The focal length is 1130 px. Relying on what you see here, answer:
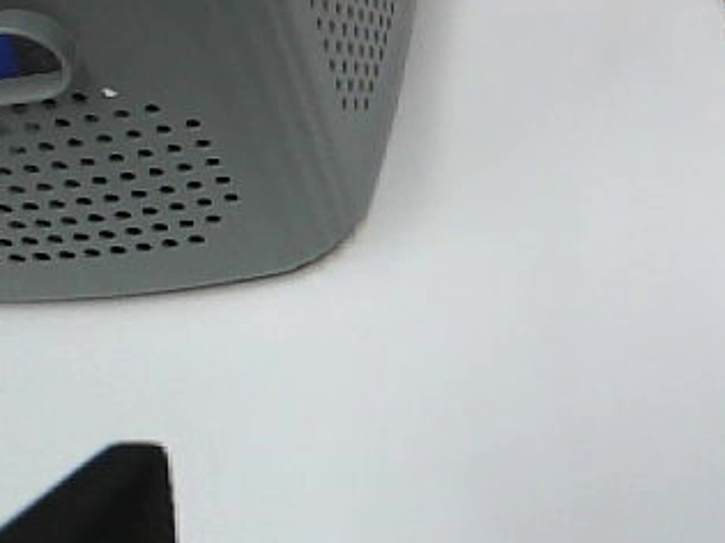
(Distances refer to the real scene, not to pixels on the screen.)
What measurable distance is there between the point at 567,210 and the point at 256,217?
0.416ft

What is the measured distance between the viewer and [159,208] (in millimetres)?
426

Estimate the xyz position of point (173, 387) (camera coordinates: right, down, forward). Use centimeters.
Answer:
(-7.2, 4.4, 45.2)

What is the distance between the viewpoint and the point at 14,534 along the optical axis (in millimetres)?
100

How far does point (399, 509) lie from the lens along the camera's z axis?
15.65 inches

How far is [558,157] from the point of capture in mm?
479

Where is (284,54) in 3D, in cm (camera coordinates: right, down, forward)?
(-2.6, -7.3, 38.4)

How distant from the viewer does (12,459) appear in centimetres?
44.9

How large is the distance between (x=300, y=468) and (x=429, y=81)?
200 mm

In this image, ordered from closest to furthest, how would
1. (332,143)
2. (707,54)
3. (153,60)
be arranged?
(153,60)
(332,143)
(707,54)

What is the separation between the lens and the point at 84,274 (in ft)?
1.530

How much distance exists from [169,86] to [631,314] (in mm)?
187

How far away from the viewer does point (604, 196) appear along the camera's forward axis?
46.1 centimetres

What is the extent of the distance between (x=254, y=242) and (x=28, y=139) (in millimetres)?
91

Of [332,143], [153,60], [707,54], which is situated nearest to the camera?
[153,60]

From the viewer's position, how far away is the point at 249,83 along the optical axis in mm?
381

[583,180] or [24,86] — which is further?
[583,180]

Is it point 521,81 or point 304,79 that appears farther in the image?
point 521,81

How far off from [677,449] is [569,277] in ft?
0.279

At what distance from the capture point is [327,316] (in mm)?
456

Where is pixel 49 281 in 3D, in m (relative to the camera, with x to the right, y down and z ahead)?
(-0.123, 0.004, 0.472)

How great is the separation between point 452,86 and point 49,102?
20.1 centimetres

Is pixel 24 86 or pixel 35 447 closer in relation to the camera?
pixel 24 86
